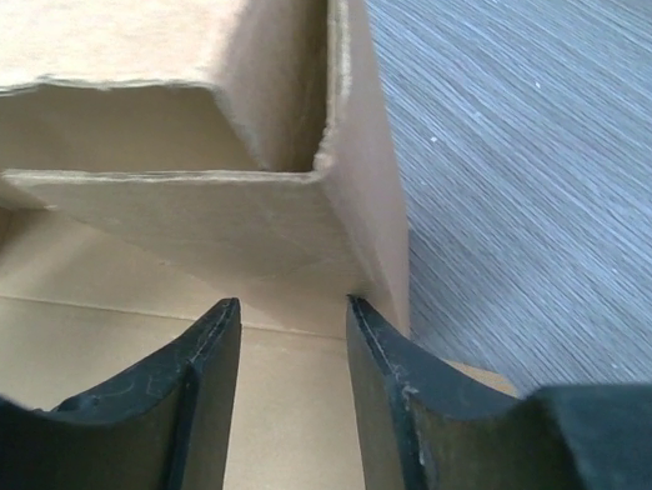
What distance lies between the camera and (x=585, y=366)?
8.31 inches

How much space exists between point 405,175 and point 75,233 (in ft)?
0.653

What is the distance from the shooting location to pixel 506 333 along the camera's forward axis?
0.731 ft

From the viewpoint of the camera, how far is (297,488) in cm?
21.1

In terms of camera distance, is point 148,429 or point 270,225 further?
point 270,225

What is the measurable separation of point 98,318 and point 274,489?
0.438 ft

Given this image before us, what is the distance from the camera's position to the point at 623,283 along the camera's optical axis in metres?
0.221

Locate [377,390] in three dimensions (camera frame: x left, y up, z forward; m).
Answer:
(-0.009, -0.026, 0.089)

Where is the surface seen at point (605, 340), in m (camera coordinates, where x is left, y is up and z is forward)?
(-0.118, -0.041, 0.214)

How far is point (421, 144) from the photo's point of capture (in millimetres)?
271

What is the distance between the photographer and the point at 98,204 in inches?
3.98

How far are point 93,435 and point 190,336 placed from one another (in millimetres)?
63

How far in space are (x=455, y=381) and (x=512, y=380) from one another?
0.147 meters

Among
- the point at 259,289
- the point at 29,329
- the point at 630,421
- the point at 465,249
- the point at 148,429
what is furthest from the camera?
the point at 29,329

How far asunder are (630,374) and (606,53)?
0.557 feet

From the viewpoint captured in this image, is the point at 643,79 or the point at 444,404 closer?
the point at 444,404

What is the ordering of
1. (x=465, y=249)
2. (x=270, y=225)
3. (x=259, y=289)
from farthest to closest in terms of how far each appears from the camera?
(x=465, y=249) → (x=259, y=289) → (x=270, y=225)

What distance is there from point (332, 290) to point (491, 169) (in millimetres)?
146

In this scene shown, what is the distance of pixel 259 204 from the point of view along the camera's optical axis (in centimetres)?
9.1

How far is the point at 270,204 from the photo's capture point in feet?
0.297

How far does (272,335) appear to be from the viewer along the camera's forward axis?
0.241 m

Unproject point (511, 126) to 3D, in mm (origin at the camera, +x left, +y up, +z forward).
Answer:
(-97, 62, 264)

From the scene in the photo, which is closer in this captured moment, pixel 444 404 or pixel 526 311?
pixel 444 404
